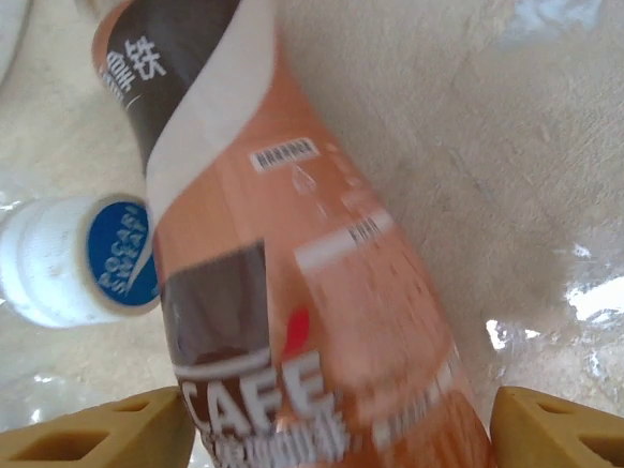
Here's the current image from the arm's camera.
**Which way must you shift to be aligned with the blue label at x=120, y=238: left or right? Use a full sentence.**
To center on the blue label at x=120, y=238, the arm must translate left.

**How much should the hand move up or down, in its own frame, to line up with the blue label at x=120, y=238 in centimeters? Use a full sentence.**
The up/down offset of the blue label at x=120, y=238 from the tool axis, in the gripper's own frame, is 3.3 cm up.

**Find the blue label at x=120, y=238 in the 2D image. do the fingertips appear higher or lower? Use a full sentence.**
The fingertips are lower in the 2D image.

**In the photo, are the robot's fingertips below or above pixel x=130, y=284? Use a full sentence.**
The robot's fingertips appear below pixel x=130, y=284 in the photo.

